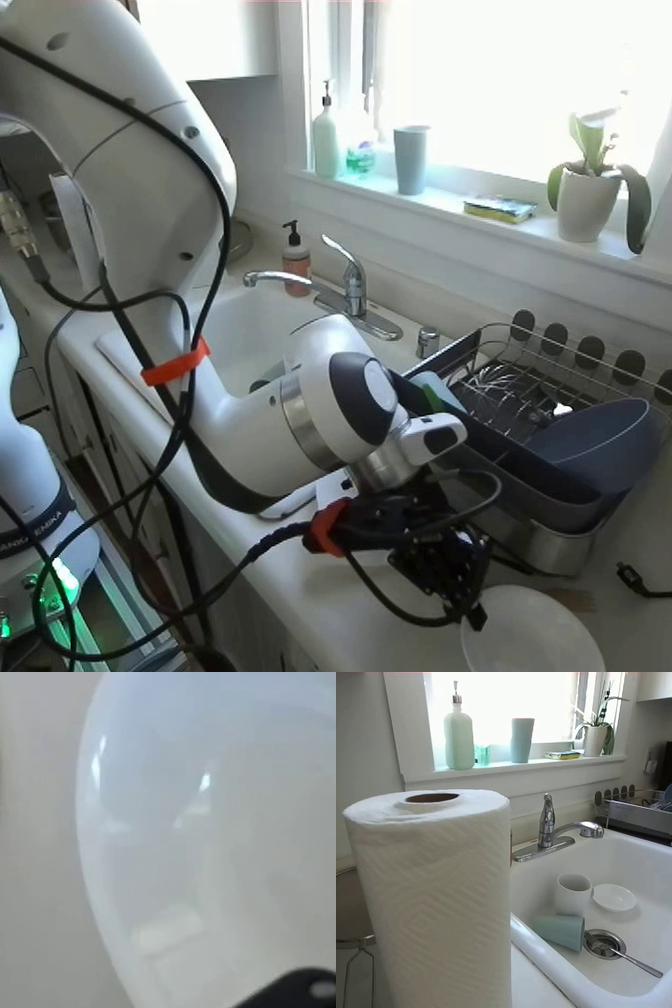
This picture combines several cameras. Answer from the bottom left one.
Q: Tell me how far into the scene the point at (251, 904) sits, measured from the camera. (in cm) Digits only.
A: 23.5
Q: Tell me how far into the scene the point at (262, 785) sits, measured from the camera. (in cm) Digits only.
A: 22.2
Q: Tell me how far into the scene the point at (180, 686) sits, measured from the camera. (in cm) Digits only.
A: 21.5
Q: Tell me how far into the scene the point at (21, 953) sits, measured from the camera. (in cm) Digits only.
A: 39.3
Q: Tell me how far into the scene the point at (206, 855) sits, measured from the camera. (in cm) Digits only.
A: 24.1
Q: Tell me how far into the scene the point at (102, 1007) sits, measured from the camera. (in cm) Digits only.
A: 34.1
